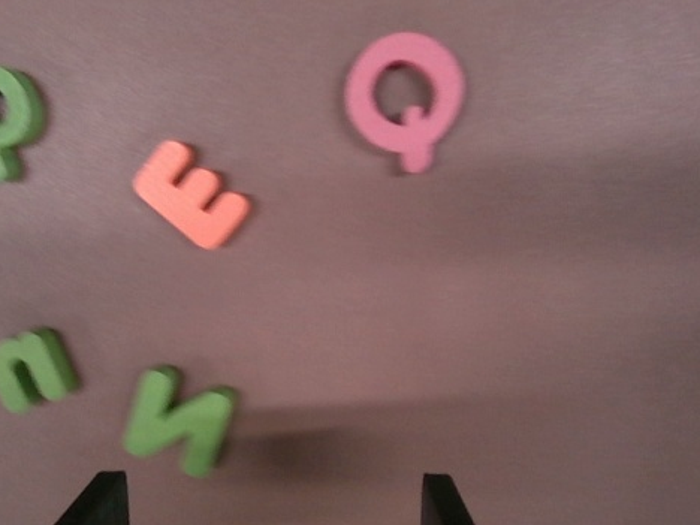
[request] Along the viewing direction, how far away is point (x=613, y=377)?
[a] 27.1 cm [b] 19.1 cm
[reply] b
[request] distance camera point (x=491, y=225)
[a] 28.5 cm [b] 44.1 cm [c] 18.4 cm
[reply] c
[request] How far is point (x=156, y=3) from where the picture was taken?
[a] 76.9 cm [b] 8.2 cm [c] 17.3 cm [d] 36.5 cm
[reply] c
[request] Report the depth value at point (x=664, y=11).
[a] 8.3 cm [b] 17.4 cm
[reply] b
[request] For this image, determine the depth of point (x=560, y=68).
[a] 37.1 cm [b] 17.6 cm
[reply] b
